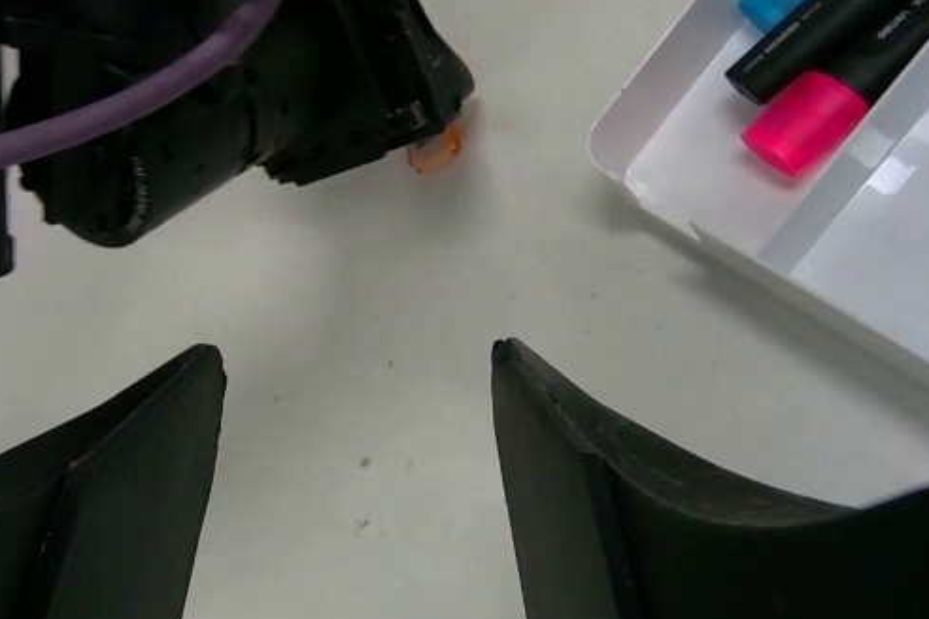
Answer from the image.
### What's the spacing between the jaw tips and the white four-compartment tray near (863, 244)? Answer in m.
0.194 m.

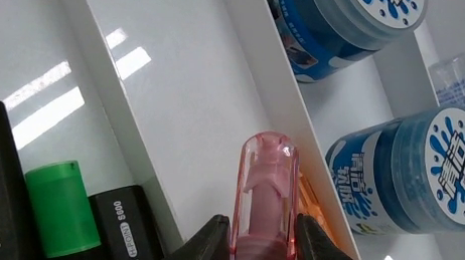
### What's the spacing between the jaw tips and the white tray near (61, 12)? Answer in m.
0.123 m.

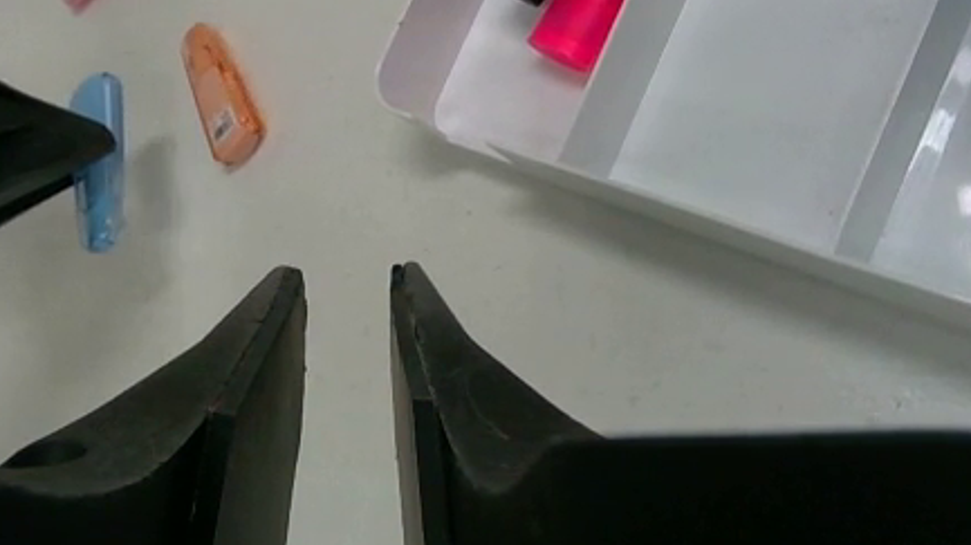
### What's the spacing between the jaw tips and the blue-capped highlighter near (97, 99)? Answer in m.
0.289 m.

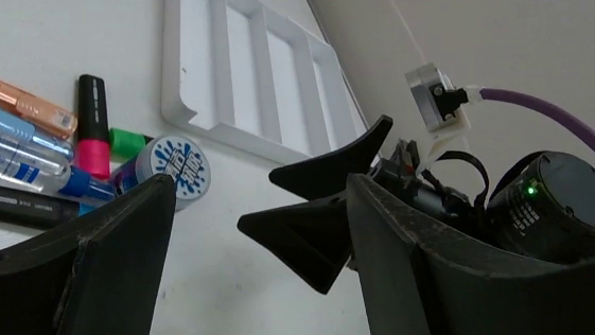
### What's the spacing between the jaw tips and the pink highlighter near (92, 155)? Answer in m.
0.255 m.

